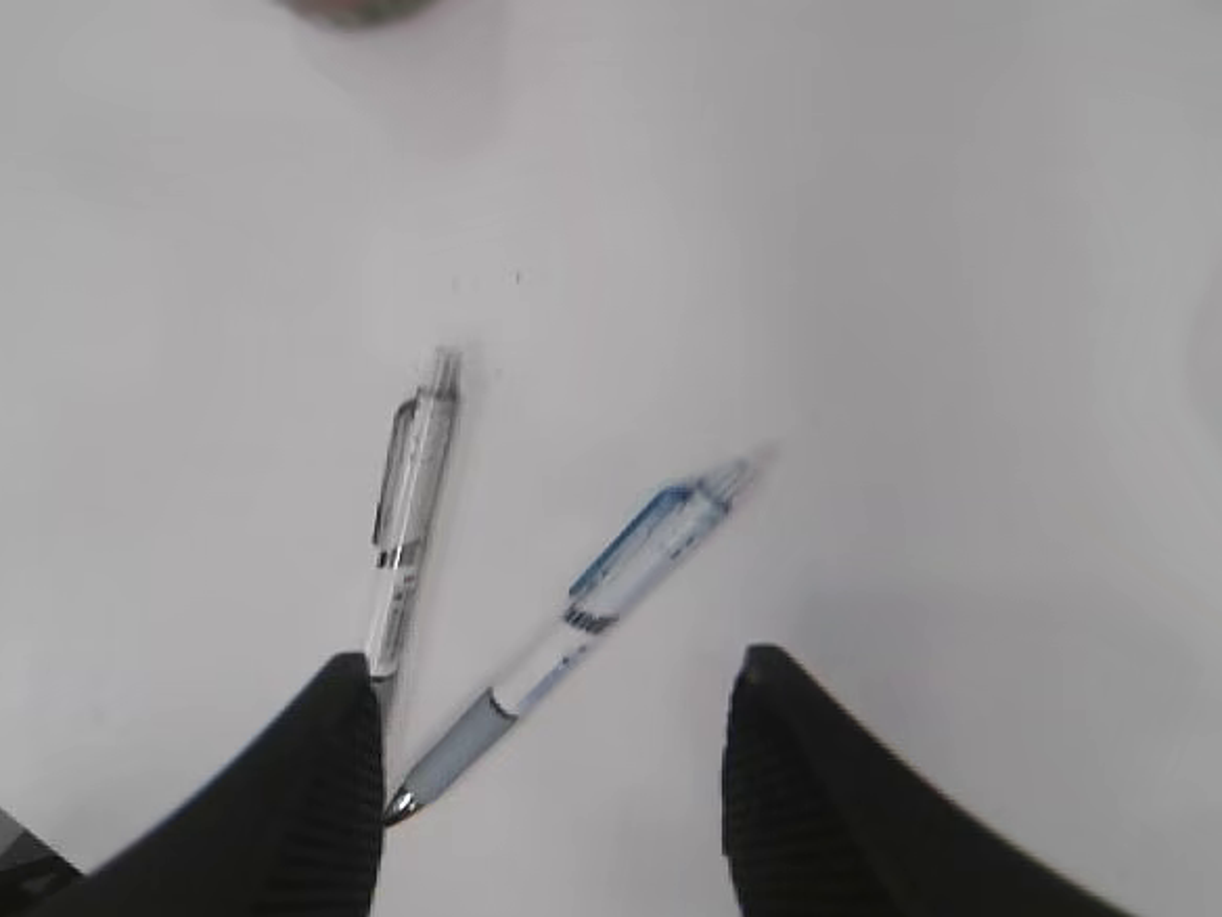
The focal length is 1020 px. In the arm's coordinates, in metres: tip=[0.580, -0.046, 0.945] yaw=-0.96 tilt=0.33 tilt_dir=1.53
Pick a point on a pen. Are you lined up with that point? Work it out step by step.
Pen: at (423, 419)
Where the gripper would land: (692, 435)
Error right in the image ≈ -0.070 m
Error up in the image ≈ 0.003 m
Image right, in the arm's axes = (cos(yaw), sin(yaw)) = (cos(-0.96), sin(-0.96)) = (0.574, -0.819)
Image up, in the arm's axes = (-sin(yaw), cos(yaw)) = (0.819, 0.574)
Move = error right · image right + error up · image up = -0.070 · (0.574, -0.819) + 0.003 · (0.819, 0.574) = (-0.038, 0.059) m
Target = tip + move = (0.580, -0.046) + (-0.038, 0.059) = (0.542, 0.013) m
Distance to move = √((-0.038)² + 0.059²) = 0.070 m
Lined up (within 0.02 m)? 0.070 ≥ 0.02, so no
